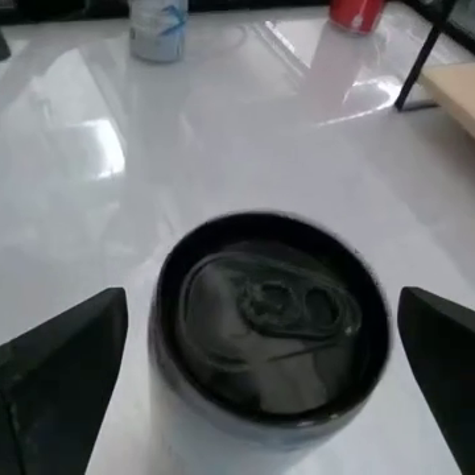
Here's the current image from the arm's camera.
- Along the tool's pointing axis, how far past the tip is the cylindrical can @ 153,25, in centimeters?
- 34.3 centimeters
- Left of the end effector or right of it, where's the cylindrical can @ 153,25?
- left
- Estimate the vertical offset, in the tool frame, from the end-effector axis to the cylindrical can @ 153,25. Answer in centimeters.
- 10.2 centimeters up
